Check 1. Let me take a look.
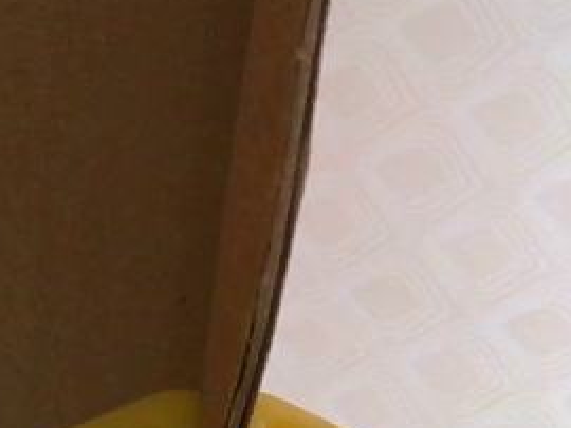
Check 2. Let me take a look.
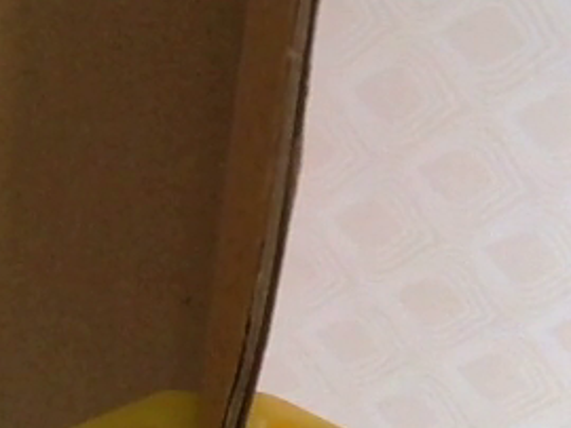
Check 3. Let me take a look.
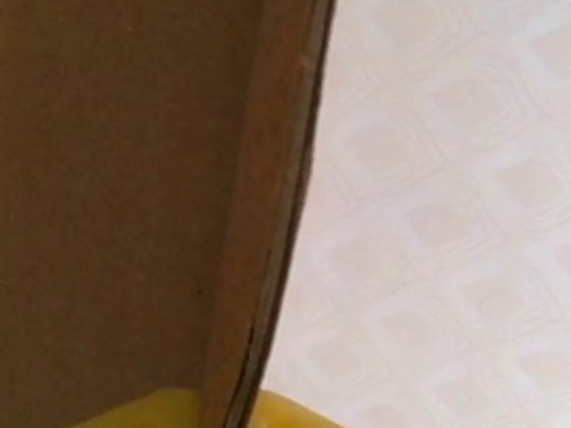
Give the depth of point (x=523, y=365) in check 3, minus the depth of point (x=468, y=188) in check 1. 5.8 centimeters
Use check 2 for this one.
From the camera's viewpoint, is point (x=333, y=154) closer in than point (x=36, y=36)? No
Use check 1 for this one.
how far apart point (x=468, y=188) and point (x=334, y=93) 7.3 centimeters
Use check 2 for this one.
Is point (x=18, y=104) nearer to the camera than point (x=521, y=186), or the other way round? Point (x=18, y=104)
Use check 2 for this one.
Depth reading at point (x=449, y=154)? 38.2 centimeters
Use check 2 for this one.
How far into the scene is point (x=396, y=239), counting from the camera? 40.2 centimeters
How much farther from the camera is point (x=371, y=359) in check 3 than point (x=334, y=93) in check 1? 8.4 centimeters
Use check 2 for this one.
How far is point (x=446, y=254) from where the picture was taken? 39.8 centimeters
